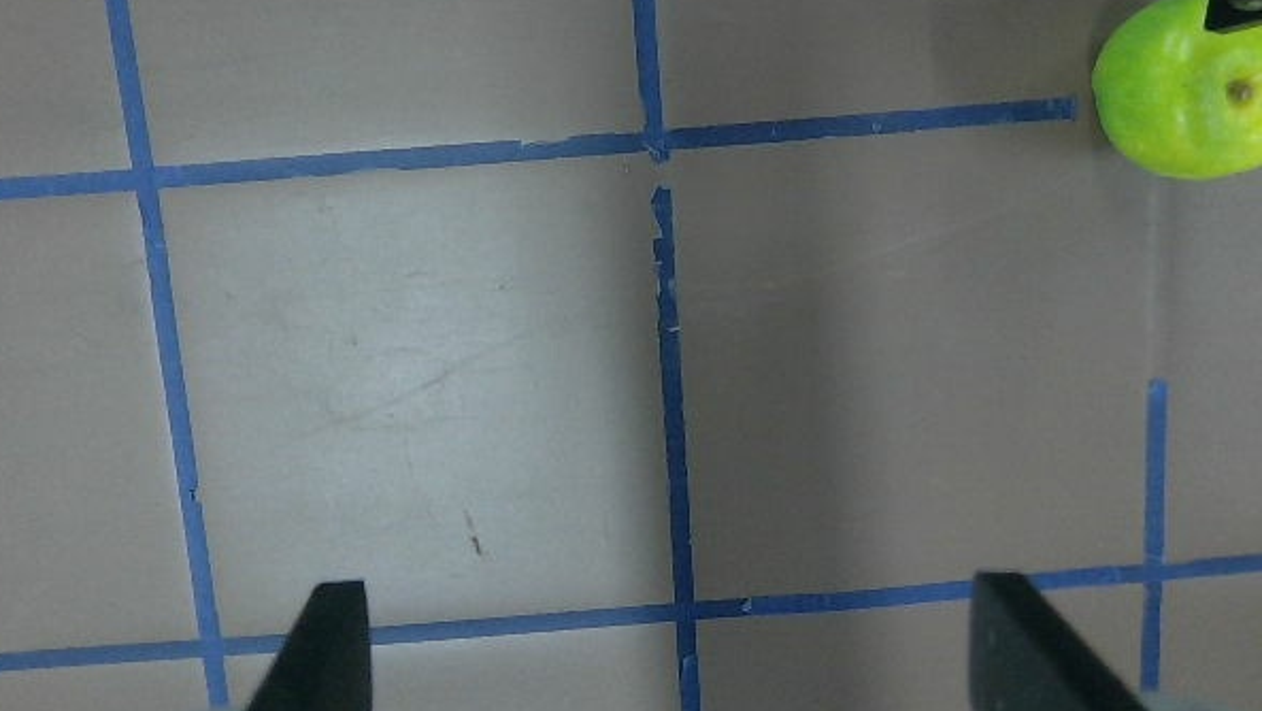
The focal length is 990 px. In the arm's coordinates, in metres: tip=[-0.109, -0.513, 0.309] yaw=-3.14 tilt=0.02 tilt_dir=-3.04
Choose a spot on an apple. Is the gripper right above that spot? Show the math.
Apple: pixel (1173, 86)
Going straight down, the gripper lands at: (602, 291)
Gap right in the picture: about 0.232 m
Gap up in the picture: about 0.091 m
Picture right, in the arm's axes = (cos(yaw), sin(yaw)) = (cos(-3.14), sin(-3.14)) = (-1.000, -0.002)
Picture up, in the arm's axes = (-sin(yaw), cos(yaw)) = (0.002, -1.000)
Move = gap right * picture right + gap up * picture up = 0.232 * (-1.000, -0.002) + 0.091 * (0.002, -1.000) = (-0.232, -0.091) m
Target = tip + move = (-0.109, -0.513) + (-0.232, -0.091) = (-0.341, -0.604) m
Distance to move = sqrt((-0.232)^2 + (-0.091)^2) = 0.249 m
Lined up (within 0.02 m)? 0.249 >= 0.02, so no
